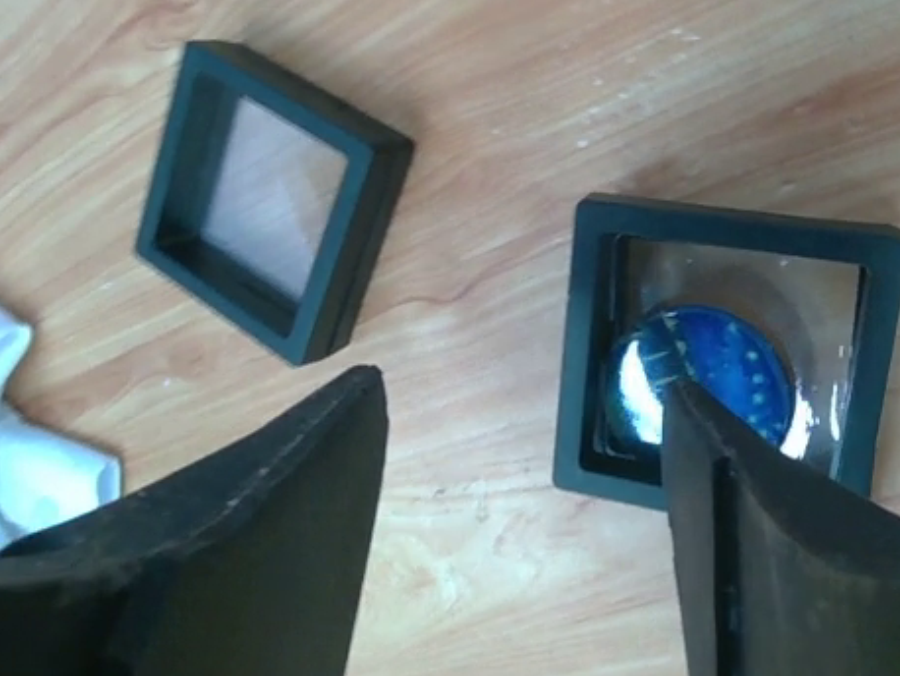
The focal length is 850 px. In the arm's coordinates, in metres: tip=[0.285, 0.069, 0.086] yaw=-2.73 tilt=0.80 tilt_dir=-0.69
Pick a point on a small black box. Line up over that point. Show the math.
Small black box: pixel (755, 295)
Going straight down, the gripper lands at: (628, 325)
Gap right in the picture ~ 0.026 m
Gap up in the picture ~ 0.007 m
Picture right, in the arm's axes = (cos(yaw), sin(yaw)) = (cos(-2.73), sin(-2.73)) = (-0.916, -0.400)
Picture up, in the arm's axes = (-sin(yaw), cos(yaw)) = (0.400, -0.916)
Move = gap right * picture right + gap up * picture up = 0.026 * (-0.916, -0.400) + 0.007 * (0.400, -0.916) = (-0.021, -0.017) m
Goal = tip + move = (0.285, 0.069) + (-0.021, -0.017) = (0.264, 0.052) m
Distance to move = sqrt((-0.021)**2 + (-0.017)**2) = 0.027 m
Already lined up (within 0.02 m)? 0.027 >= 0.02, so no
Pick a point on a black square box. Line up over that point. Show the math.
Black square box: pixel (276, 154)
Going straight down, the gripper lands at: (628, 325)
Gap right in the picture ~ -0.115 m
Gap up in the picture ~ 0.039 m
Picture right, in the arm's axes = (cos(yaw), sin(yaw)) = (cos(-2.73), sin(-2.73)) = (-0.916, -0.400)
Picture up, in the arm's axes = (-sin(yaw), cos(yaw)) = (0.400, -0.916)
Move = gap right * picture right + gap up * picture up = -0.115 * (-0.916, -0.400) + 0.039 * (0.400, -0.916) = (0.121, 0.010) m
Goal = tip + move = (0.285, 0.069) + (0.121, 0.010) = (0.406, 0.079) m
Distance to move = sqrt(0.121**2 + 0.010**2) = 0.121 m
Already lined up (within 0.02 m)? 0.121 >= 0.02, so no
